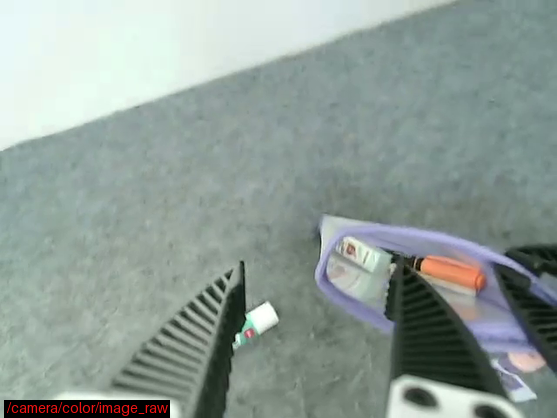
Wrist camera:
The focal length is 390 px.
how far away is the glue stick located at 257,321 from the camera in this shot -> about 13.2 in
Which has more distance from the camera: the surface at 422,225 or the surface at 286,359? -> the surface at 422,225
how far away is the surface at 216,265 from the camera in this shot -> about 14.7 in
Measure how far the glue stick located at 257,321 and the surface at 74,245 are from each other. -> about 7.8 in
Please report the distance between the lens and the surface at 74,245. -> about 15.2 in
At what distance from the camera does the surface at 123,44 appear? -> about 15.6 in
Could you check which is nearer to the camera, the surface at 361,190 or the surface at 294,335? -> the surface at 294,335
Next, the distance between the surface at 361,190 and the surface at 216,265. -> about 6.6 in
